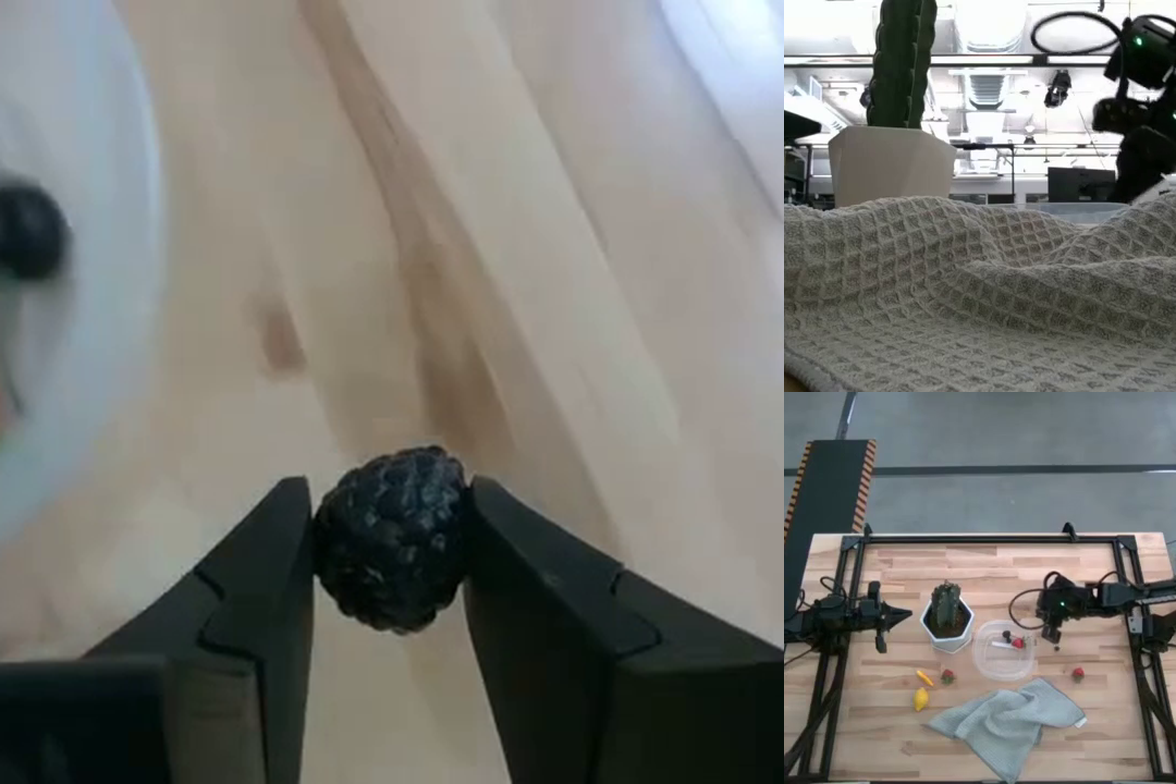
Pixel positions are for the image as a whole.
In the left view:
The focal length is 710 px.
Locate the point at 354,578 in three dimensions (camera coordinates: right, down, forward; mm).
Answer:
(-5, 26, 98)

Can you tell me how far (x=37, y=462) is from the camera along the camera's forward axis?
6.33 inches

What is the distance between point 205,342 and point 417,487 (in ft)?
0.309

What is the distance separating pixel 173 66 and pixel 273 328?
0.276 ft

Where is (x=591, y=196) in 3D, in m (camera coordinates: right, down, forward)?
(0.056, -0.056, 0.207)

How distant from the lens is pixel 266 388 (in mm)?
175

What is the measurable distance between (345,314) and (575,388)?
6.3 cm

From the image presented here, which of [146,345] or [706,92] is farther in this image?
[706,92]

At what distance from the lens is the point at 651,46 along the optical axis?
22.9 centimetres

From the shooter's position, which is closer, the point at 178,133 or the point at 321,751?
the point at 321,751

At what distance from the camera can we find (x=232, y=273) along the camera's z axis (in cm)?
18.2

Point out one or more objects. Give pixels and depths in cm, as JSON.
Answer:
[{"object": "blackberry", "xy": [391, 537], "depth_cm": 9.7}, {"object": "tupperware", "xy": [112, 328], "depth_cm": 17.3}]

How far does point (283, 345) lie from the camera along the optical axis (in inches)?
7.06

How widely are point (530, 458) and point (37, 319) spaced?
12.8 cm

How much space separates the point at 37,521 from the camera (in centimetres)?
15.8

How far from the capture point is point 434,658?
0.164m

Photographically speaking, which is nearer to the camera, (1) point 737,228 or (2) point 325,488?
(2) point 325,488

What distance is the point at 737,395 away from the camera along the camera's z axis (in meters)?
0.197
